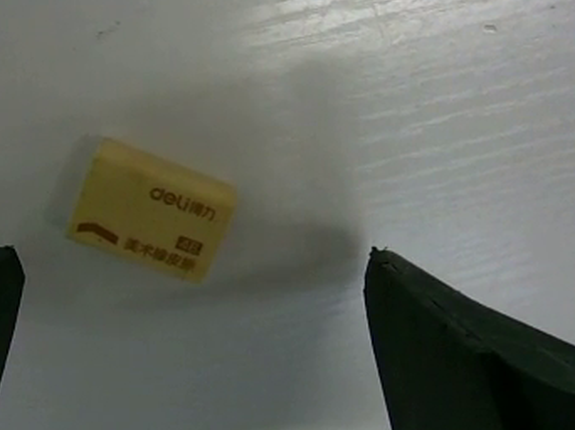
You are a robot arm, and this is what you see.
farther target (the spot at pixel (557, 363), the spot at pixel (394, 103)): spot at pixel (394, 103)
the spot at pixel (148, 239) depth estimate (mm): 145
dist the spot at pixel (338, 148) to the spot at pixel (232, 390) (mm): 68
the spot at pixel (432, 187) z distance from camera (mm): 158
d(the spot at pixel (557, 363), the spot at pixel (432, 187)) (mm): 77
